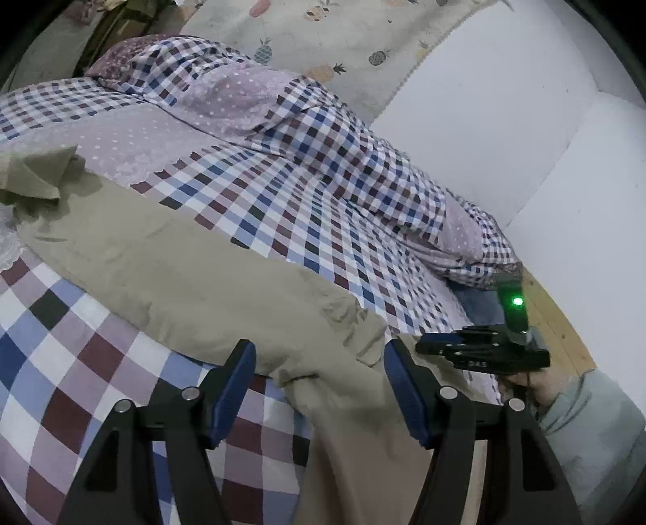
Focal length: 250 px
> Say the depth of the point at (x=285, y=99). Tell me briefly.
500 millimetres from the camera.
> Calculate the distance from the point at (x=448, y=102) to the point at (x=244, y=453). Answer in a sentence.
My estimate is 1404 millimetres.
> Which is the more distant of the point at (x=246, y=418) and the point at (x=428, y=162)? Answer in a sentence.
The point at (x=428, y=162) is the more distant one.
